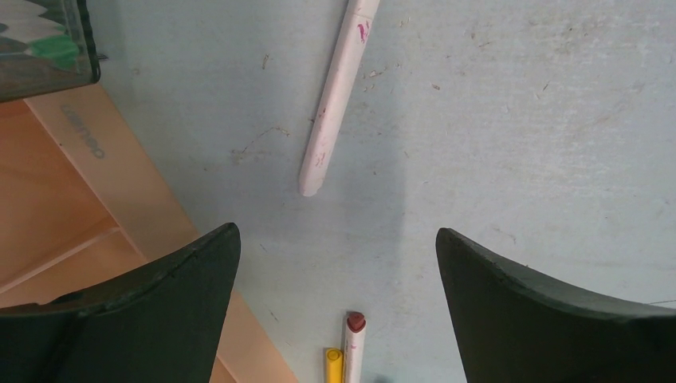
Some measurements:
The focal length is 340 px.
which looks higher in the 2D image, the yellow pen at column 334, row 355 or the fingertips In the 2D image, the fingertips appear higher than the yellow pen at column 334, row 355.
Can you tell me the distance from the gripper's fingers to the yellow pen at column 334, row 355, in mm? Distance is 140 millimeters.
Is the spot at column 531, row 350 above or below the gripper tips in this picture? The spot at column 531, row 350 appears below the gripper tips in the picture.
